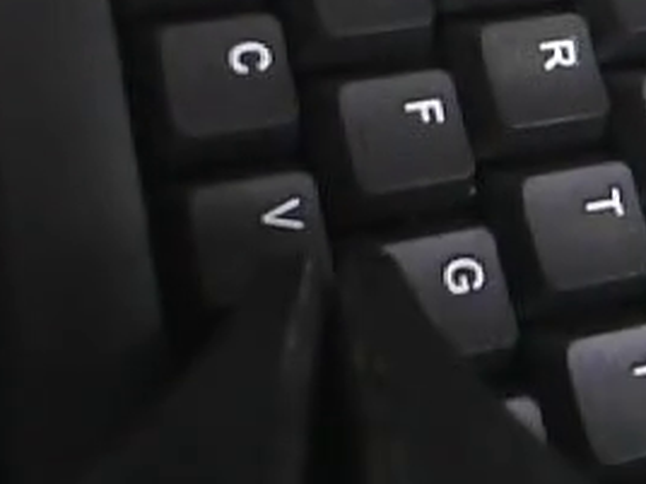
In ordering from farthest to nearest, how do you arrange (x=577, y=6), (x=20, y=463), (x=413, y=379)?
1. (x=577, y=6)
2. (x=20, y=463)
3. (x=413, y=379)

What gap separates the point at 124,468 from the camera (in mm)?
78

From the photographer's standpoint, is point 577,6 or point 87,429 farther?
point 577,6

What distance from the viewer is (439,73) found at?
0.139m

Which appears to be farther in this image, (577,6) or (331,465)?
(577,6)

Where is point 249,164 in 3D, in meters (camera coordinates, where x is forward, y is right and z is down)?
(0.134, -0.008, -0.009)

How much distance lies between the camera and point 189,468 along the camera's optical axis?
78 millimetres

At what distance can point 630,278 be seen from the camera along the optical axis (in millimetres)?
140

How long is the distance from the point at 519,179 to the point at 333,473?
4.6cm

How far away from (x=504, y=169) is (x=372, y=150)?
1.7 centimetres

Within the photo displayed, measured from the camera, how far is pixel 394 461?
0.080 meters

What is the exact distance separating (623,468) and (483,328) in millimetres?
21

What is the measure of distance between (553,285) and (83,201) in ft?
0.175

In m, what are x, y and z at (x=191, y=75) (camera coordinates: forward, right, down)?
(0.132, -0.015, -0.019)

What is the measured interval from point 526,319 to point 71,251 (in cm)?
5.2

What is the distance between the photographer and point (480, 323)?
0.441ft

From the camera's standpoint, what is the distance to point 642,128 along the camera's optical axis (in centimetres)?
14.5

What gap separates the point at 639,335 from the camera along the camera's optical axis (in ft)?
0.454

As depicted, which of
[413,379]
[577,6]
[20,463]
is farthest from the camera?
[577,6]

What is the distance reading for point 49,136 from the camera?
128mm

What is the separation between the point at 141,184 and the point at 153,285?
0.037 ft

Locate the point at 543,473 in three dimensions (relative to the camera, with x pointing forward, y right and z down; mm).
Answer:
(79, 14, 14)

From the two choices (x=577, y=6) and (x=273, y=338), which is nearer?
(x=273, y=338)
